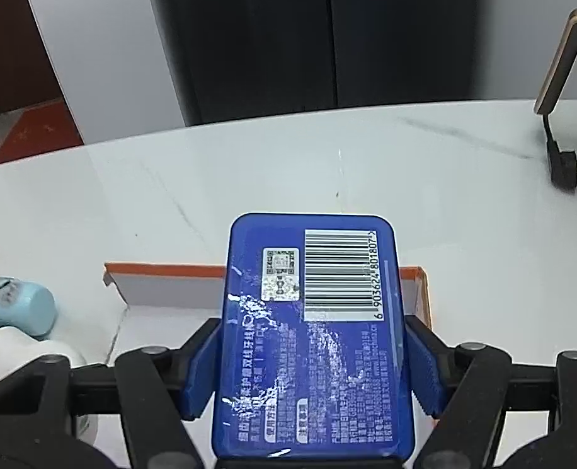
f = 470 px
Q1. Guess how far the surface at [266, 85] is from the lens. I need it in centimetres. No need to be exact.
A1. 131

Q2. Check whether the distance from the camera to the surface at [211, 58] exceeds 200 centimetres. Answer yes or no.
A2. no

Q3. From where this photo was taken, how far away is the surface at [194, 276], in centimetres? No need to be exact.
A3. 32

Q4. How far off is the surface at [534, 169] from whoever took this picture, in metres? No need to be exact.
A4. 0.42

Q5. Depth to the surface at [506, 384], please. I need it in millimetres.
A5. 78

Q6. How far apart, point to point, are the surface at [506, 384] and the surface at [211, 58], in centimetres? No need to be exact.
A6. 129

